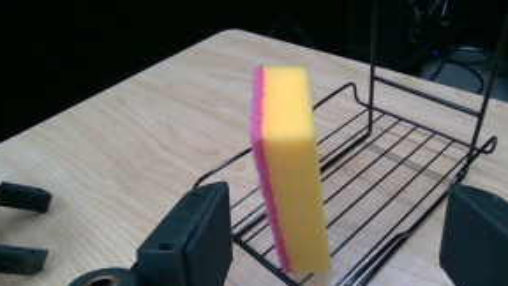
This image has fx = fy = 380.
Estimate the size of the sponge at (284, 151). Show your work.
Real size ≈ 12.1 cm
Edge pixels: (274, 67), (300, 272)
Size in pixels = √((300 − 274)² + (272 − 67)²) = 207 px
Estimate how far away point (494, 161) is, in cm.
34.9
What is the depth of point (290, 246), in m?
0.221
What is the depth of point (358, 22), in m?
1.487
